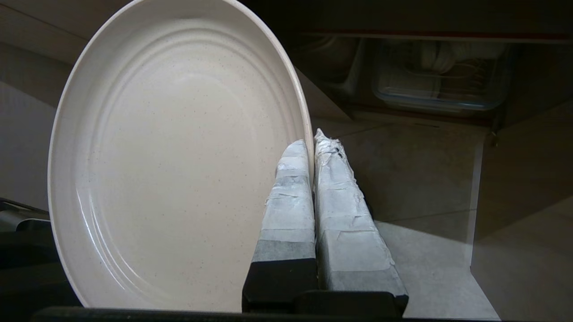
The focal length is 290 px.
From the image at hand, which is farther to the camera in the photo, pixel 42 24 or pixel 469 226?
pixel 469 226

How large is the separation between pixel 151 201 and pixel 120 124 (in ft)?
0.189

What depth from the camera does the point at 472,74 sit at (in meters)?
0.707

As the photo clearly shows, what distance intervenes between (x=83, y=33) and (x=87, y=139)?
390 mm

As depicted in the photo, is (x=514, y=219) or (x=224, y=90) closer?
(x=224, y=90)

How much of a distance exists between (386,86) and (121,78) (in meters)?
0.663

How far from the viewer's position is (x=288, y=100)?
0.472 feet

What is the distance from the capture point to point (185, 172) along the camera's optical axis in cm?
18.1

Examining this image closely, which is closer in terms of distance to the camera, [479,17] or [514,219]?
[479,17]

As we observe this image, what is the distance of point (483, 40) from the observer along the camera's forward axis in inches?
19.41

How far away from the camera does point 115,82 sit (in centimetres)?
19.3

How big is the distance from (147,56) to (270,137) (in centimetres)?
10.3

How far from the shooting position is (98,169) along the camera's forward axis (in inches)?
7.94

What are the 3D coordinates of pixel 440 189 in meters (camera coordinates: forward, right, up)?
(0.944, 0.497, -0.087)

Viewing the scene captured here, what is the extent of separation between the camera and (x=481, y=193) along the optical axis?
0.834 meters

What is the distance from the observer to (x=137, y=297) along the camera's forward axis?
17.8cm

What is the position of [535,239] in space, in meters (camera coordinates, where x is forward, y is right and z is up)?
(0.484, 0.417, -0.129)

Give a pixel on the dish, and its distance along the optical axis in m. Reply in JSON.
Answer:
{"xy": [179, 157], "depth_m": 0.182}
